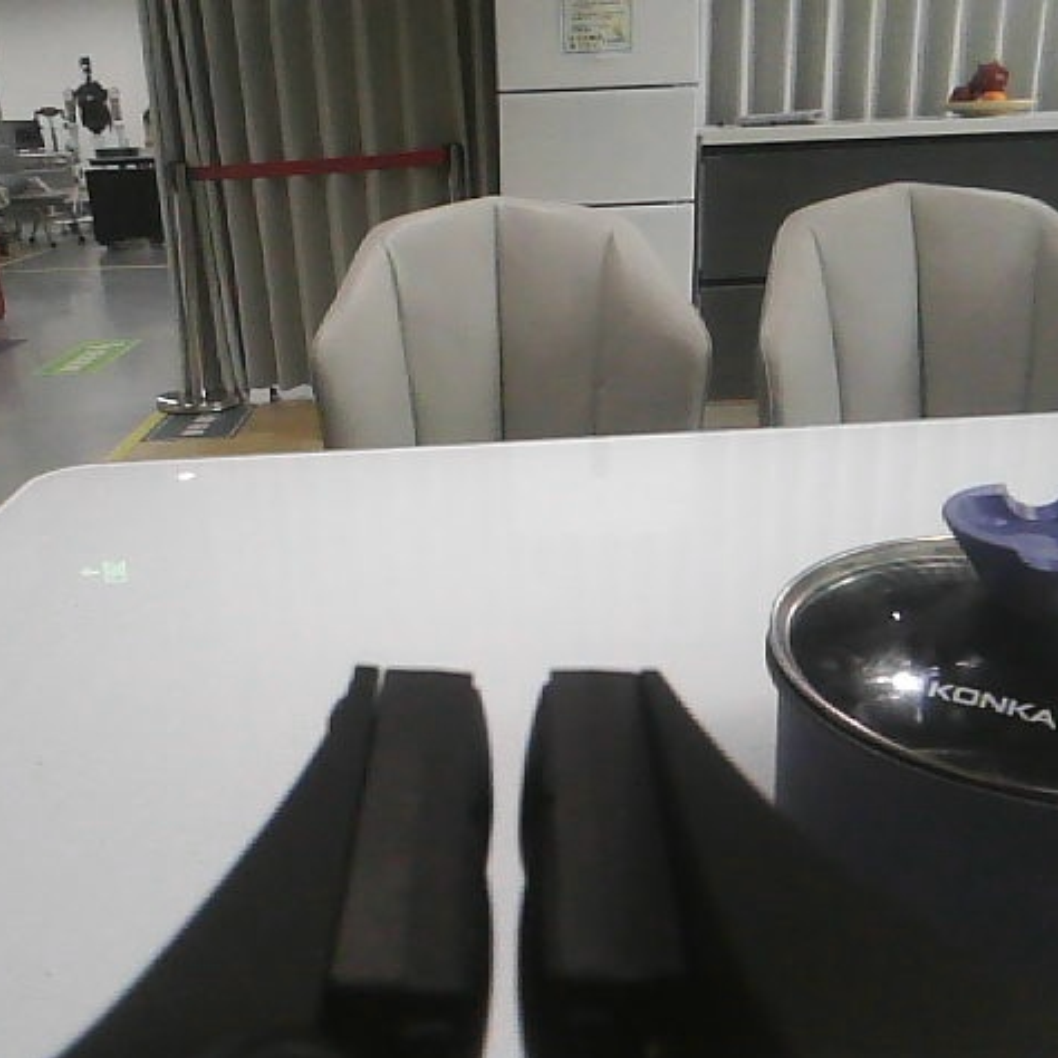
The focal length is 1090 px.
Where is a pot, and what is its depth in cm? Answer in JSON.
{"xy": [1001, 690], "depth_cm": 32.8}
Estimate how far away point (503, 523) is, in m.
0.761
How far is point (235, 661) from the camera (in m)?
0.580
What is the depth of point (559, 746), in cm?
10.1
